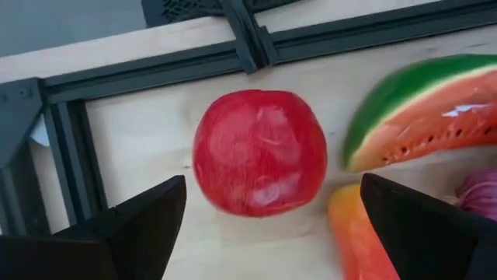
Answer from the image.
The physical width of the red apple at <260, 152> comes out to 75 mm.
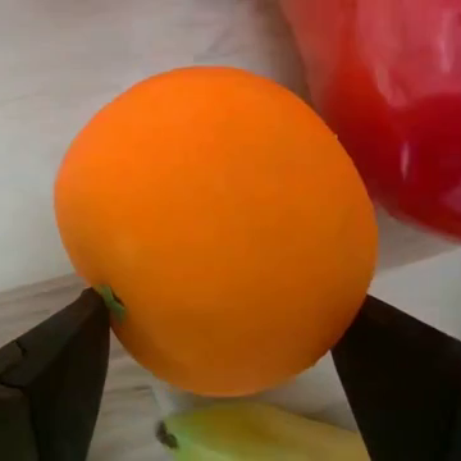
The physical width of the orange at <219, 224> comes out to 56 mm.
